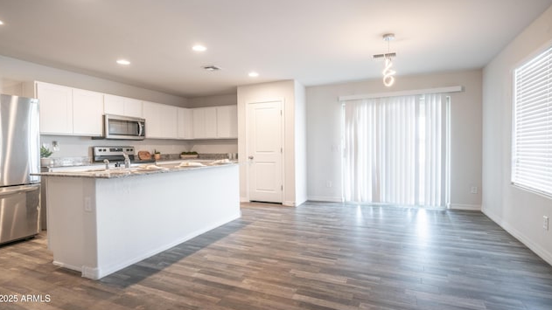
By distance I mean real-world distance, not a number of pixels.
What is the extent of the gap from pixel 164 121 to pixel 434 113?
5461 mm

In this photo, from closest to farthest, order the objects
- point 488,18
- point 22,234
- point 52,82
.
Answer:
point 488,18 → point 22,234 → point 52,82

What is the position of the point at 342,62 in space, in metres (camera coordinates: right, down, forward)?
(1.05, -1.47, 4.53)

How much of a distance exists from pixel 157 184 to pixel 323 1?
2.55 m

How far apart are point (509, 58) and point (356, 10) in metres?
2.53

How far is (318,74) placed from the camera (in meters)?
5.27

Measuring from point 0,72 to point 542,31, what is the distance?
6.66 metres

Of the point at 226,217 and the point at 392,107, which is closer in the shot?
the point at 226,217

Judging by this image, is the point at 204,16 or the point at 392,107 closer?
the point at 204,16

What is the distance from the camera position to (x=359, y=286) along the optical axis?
237cm

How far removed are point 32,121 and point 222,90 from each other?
3552mm

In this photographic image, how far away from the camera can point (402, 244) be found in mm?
3396

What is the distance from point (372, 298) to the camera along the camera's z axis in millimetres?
2194

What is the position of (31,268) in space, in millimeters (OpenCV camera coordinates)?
(-2403, 1115, 2822)

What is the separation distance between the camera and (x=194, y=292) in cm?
233

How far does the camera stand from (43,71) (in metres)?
4.45

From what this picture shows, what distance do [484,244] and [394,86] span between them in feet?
10.7

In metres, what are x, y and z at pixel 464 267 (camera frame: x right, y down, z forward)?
(1.80, 1.07, 2.72)

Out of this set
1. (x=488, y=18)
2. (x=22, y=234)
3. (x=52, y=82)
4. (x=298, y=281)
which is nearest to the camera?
(x=298, y=281)

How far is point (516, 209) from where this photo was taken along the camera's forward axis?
3.57m

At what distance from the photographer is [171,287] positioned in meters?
2.40

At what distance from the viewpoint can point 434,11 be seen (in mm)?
2841

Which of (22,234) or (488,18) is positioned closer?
(488,18)
